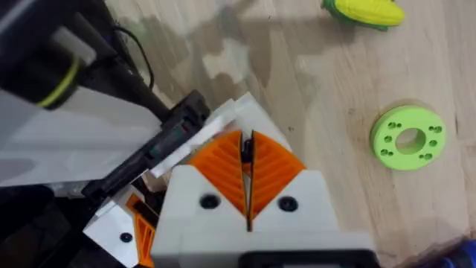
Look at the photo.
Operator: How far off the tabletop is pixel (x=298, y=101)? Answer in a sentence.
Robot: It's 0.0 in up.
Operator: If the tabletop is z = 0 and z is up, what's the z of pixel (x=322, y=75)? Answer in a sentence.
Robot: Its height is 0.0 in.
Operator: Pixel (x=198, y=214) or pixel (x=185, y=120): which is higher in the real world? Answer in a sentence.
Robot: Pixel (x=198, y=214) is higher.
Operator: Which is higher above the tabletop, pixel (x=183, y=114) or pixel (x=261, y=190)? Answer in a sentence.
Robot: It's pixel (x=261, y=190).
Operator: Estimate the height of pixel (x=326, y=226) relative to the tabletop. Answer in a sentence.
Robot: Its height is 10.9 in.
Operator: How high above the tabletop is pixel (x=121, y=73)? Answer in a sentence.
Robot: Its height is 6.9 in.
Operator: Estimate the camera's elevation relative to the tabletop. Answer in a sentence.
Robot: It's 14.1 in up.
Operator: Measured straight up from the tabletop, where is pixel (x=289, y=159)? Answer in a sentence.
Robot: Its height is 9.1 in.
